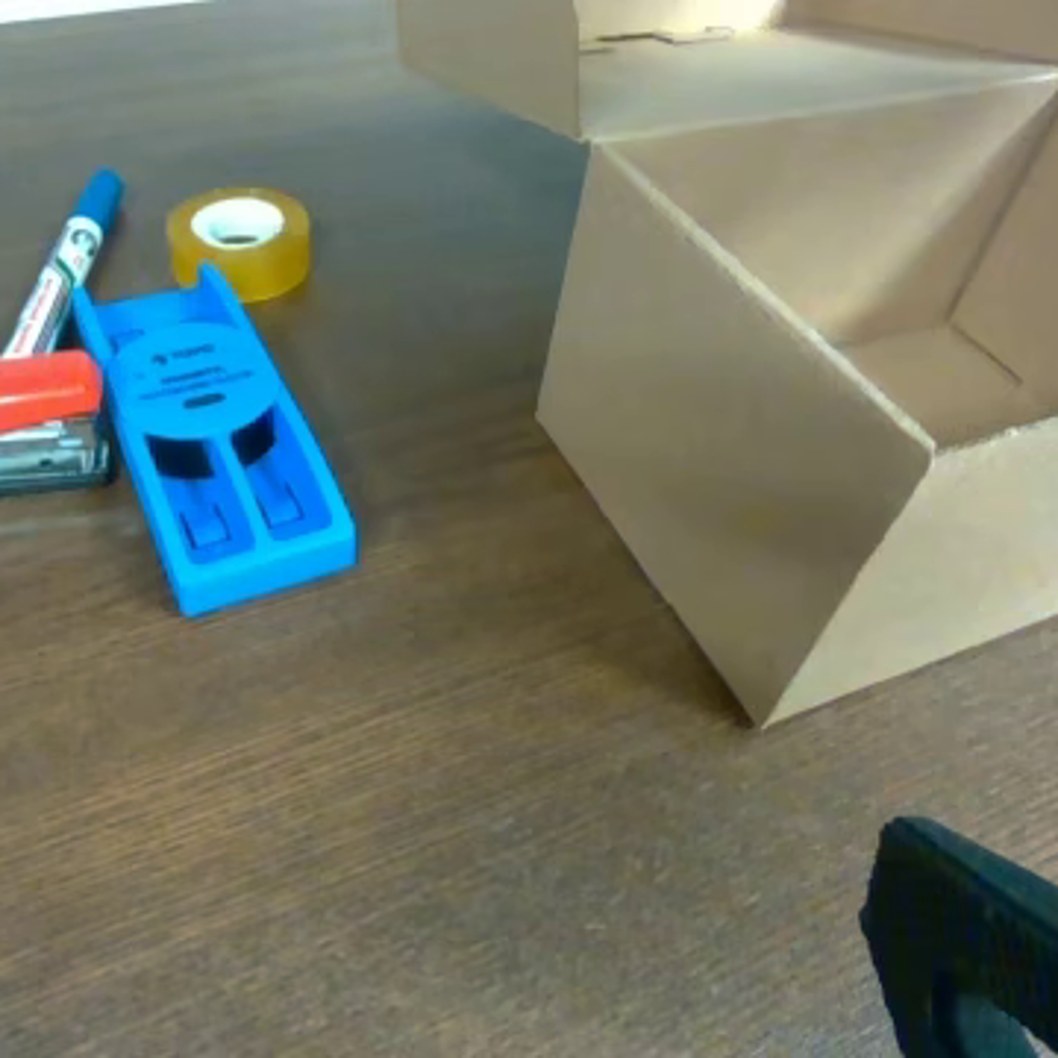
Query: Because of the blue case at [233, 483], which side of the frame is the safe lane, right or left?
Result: right
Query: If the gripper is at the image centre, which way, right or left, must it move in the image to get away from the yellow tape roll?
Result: right
